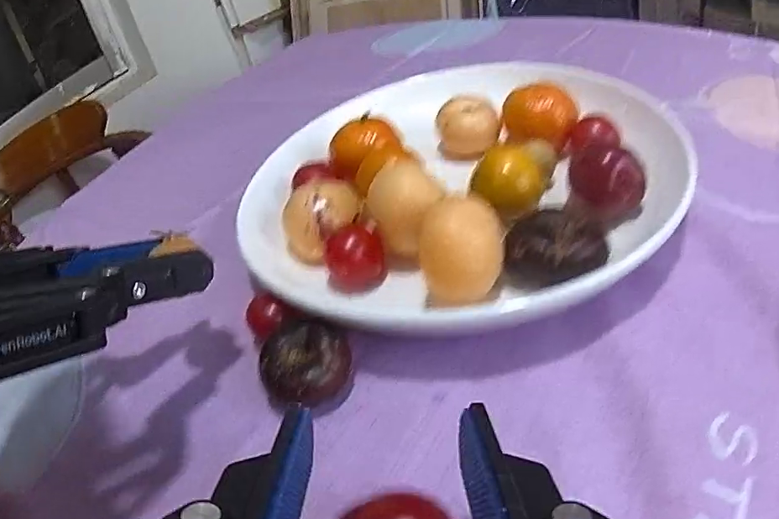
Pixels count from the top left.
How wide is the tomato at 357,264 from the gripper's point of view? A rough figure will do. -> approximately 3 centimeters
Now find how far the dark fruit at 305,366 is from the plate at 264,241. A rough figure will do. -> approximately 9 centimeters
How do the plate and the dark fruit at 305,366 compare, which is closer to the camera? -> the dark fruit
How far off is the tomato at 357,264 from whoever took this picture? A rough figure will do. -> approximately 24 centimeters
